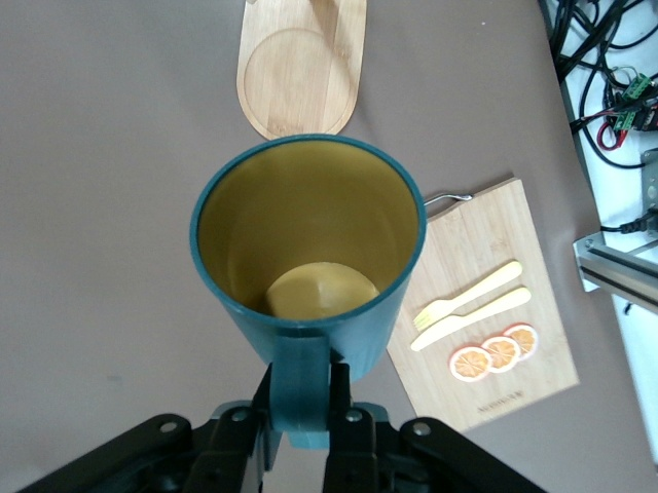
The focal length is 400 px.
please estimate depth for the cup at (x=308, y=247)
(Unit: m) 0.204
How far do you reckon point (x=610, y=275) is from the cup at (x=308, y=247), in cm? 45.6
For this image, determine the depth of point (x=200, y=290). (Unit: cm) 51.9
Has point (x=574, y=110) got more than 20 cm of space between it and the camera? yep
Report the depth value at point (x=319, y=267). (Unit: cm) 21.8
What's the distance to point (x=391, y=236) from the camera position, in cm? 16.9
